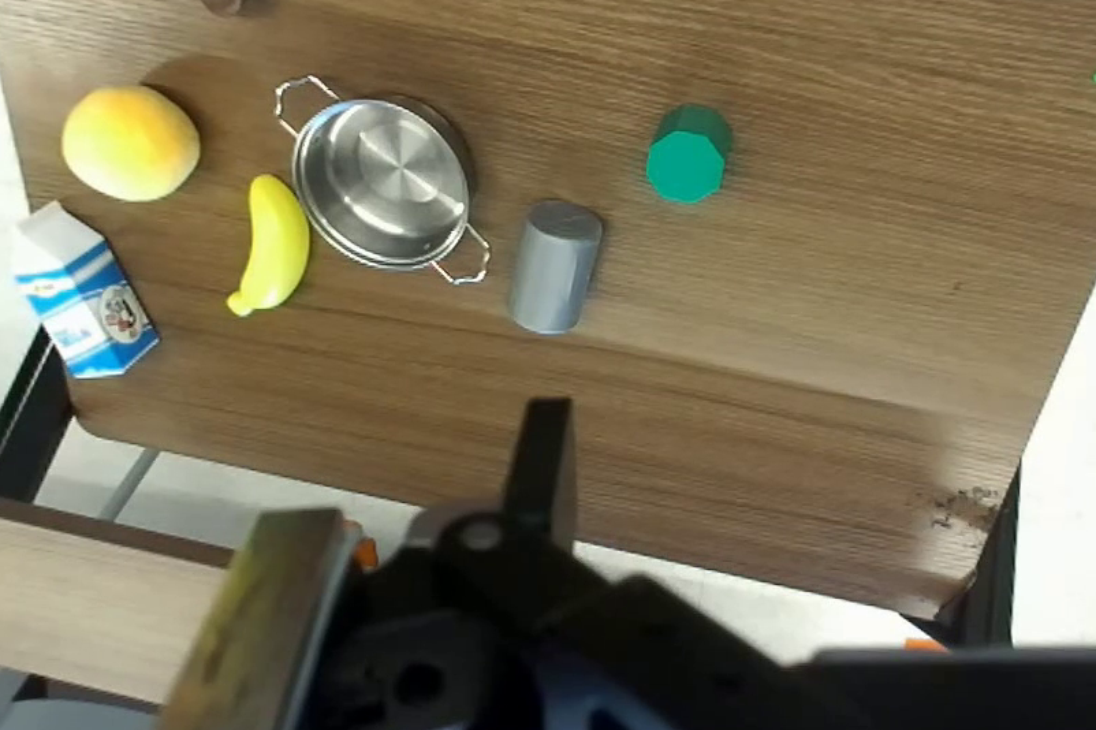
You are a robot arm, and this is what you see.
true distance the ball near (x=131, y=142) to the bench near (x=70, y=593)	28.0 centimeters
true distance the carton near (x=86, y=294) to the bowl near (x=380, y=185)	20.5 centimeters
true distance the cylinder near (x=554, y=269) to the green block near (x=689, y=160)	9.5 centimeters
